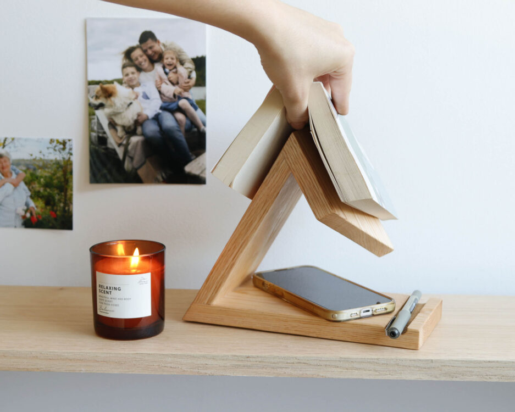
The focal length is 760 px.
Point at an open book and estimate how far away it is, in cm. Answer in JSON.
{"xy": [328, 146], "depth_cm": 73.1}
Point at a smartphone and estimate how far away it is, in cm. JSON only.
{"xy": [324, 293], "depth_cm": 82.2}
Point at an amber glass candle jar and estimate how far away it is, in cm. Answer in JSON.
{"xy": [128, 288], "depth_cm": 76.6}
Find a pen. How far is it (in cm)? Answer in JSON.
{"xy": [403, 316], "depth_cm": 76.9}
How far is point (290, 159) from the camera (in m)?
0.769
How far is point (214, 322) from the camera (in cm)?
81.7
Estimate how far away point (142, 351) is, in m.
0.745
